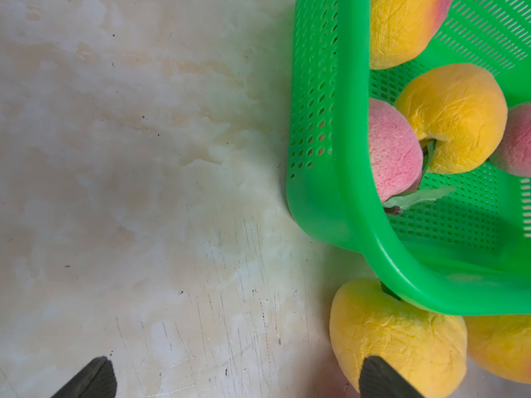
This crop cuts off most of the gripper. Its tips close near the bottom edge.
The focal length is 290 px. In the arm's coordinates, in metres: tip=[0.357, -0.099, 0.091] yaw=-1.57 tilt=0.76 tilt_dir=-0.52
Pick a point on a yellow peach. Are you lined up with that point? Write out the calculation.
Yellow peach: at (397, 339)
Spot straight below the gripper: (176, 329)
Error right in the image ≈ 0.104 m
Error up in the image ≈ -0.003 m
Image right, in the arm's axes = (cos(yaw), sin(yaw)) = (cos(-1.57), sin(-1.57)) = (0.001, -1.000)
Image up, in the arm's axes = (-sin(yaw), cos(yaw)) = (1.000, 0.001)
Move = error right * image right + error up * image up = 0.104 * (0.001, -1.000) + (-0.003) * (1.000, 0.001) = (-0.003, -0.104) m
Goal = tip + move = (0.357, -0.099) + (-0.003, -0.104) = (0.354, -0.203) m
Distance to move = sqrt((-0.003)^2 + (-0.104)^2) = 0.104 m
Lined up (within 0.02 m)? 0.104 >= 0.02, so no
